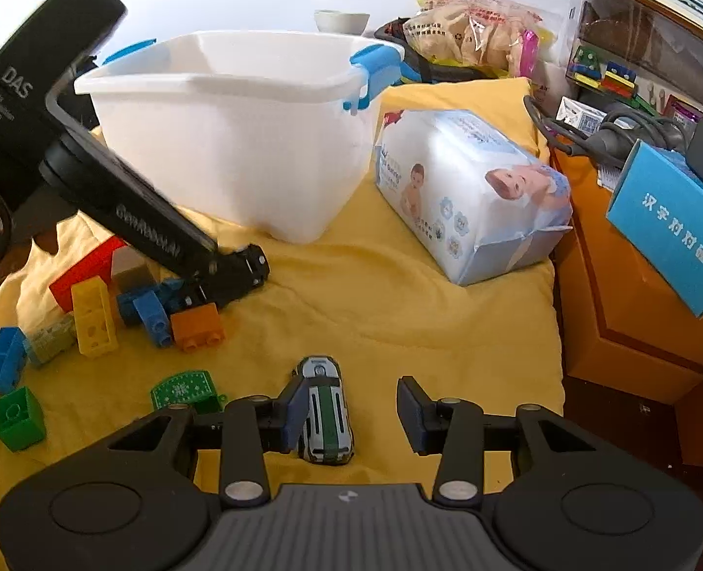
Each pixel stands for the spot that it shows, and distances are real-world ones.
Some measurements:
measured distance the spot at column 277, row 334 to the spot at column 508, row 256: 17.8cm
depth of the spot at column 538, row 417: 7.9cm
the spot at column 125, row 422 depth value: 17.2cm
lens-to-spot at column 591, row 140 distance: 25.6cm
distance camera to the spot at column 655, row 193: 15.8cm
range the spot at column 655, row 193 to the spot at column 197, row 5: 99.7cm
the spot at column 508, row 256 depth: 25.8cm
depth to the spot at column 197, row 5: 65.2cm
